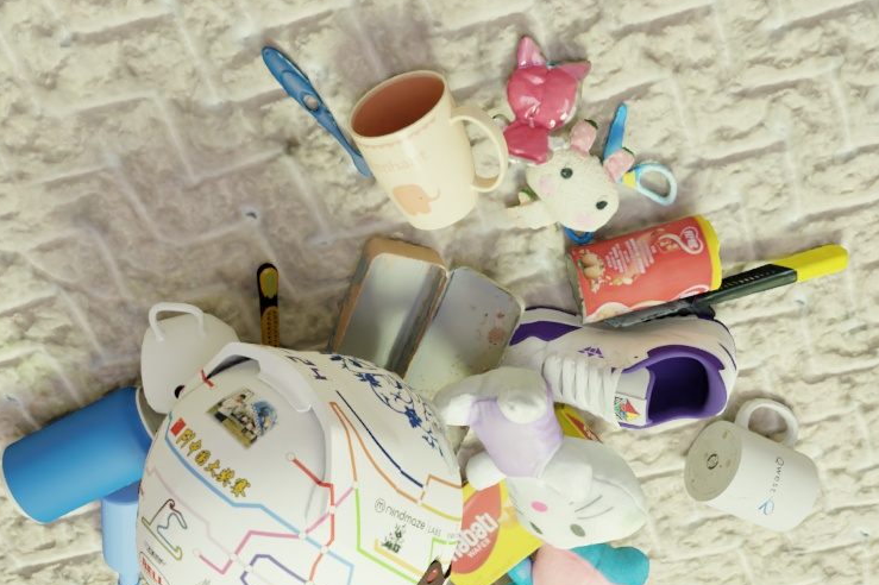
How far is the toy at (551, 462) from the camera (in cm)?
94.8
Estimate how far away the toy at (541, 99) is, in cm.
86.6
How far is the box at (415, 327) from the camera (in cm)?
97.4
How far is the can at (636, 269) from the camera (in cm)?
94.4
